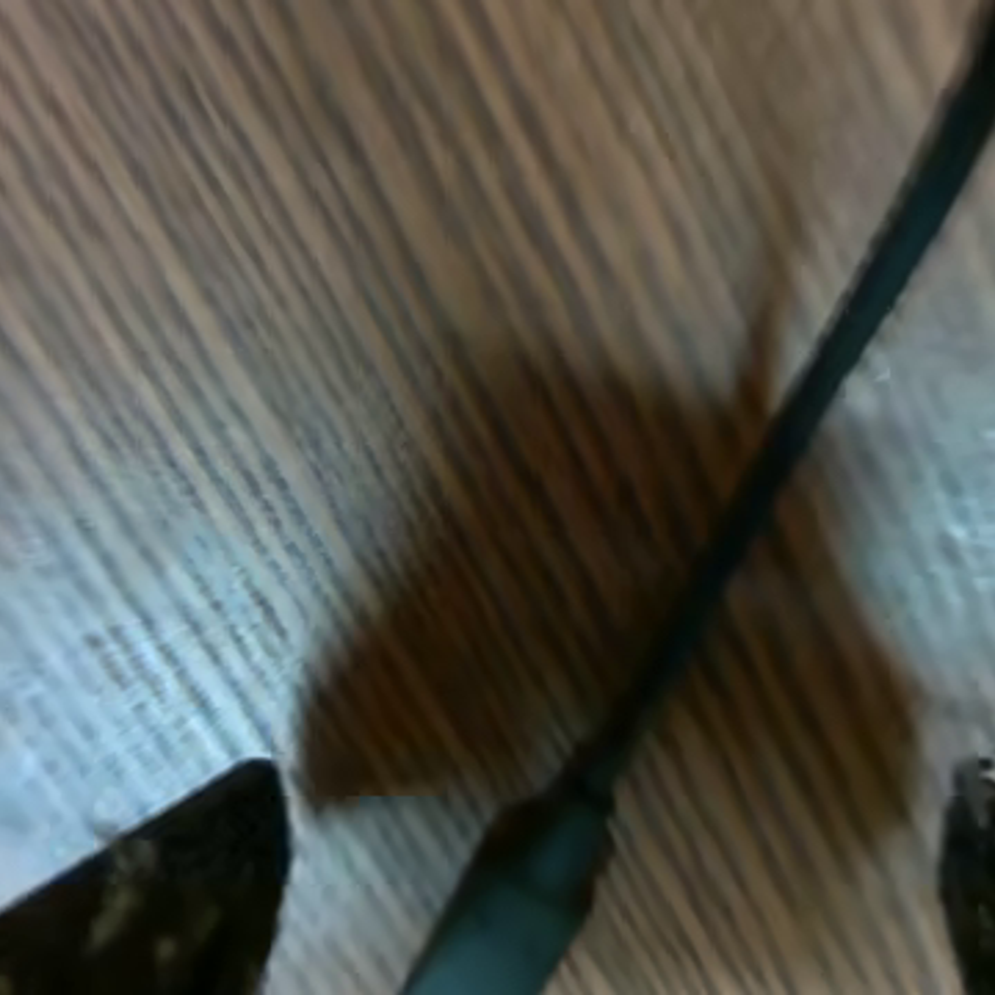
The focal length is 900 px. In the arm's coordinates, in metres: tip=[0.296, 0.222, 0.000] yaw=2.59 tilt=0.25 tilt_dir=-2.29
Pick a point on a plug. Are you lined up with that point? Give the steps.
Plug: at (520, 891)
Going straight down, the gripper lands at: (616, 784)
Offset right in the picture: about -0.010 m
Offset up in the picture: about -0.010 m
Picture right, in the arm's axes = (cos(yaw), sin(yaw)) = (cos(2.59), sin(2.59)) = (-0.852, 0.524)
Picture up, in the arm's axes = (-sin(yaw), cos(yaw)) = (-0.524, -0.852)
Move = offset right * picture right + offset up * picture up = -0.010 * (-0.852, 0.524) + (-0.010) * (-0.524, -0.852) = (0.014, 0.003) m
Target = tip + move = (0.296, 0.222) + (0.014, 0.003) = (0.310, 0.225) m
Distance to move = sqrt(0.014^2 + 0.003^2) = 0.014 m
Lined up (within 0.02 m)? 0.014 < 0.02, so yes
